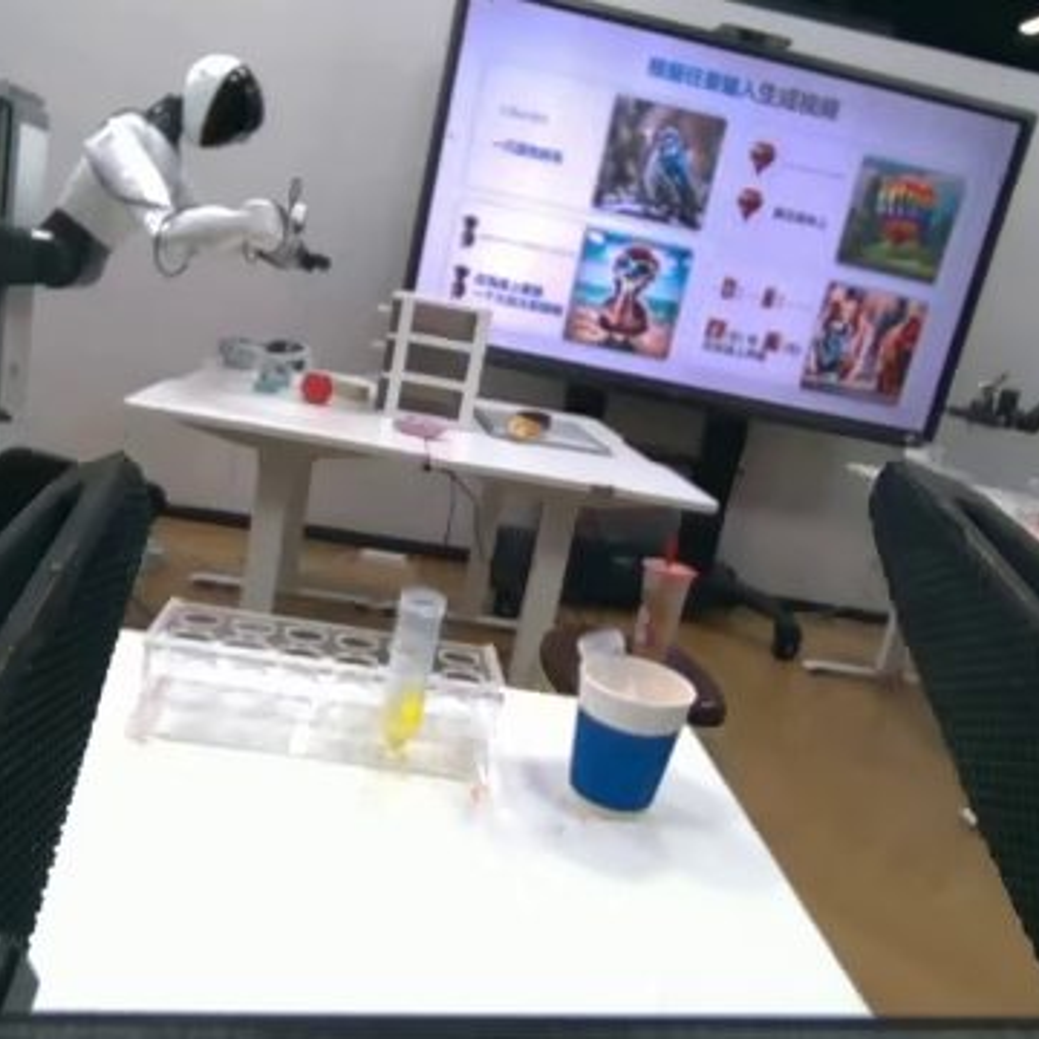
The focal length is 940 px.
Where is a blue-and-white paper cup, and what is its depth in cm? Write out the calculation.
Location: (636, 696)
Edges: (624, 809), (640, 659)
Apparent size = √((640 - 624)² + (809 - 659)²) = 151 px
Real size ≈ 10.4 cm
Distance from the camera = focal length × real size / apparent size = 940 × 10.4 / 151 = 64.7 cm
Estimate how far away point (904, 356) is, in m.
3.21
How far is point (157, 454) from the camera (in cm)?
352.8
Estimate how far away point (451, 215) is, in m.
3.05
